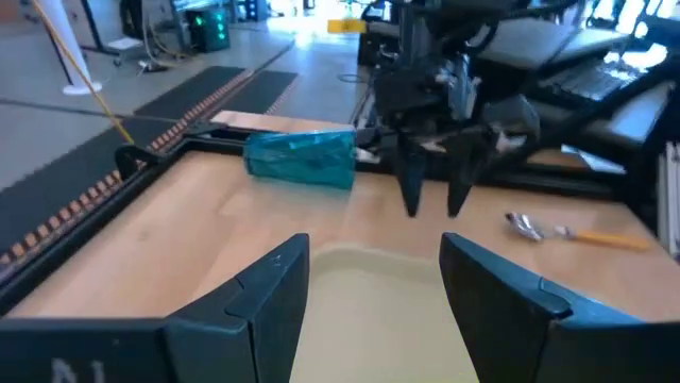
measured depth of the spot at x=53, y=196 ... 180 cm
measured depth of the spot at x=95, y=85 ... 310 cm
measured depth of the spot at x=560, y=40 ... 76 cm
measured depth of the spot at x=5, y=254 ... 145 cm
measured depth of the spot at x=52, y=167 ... 202 cm
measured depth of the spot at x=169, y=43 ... 413 cm
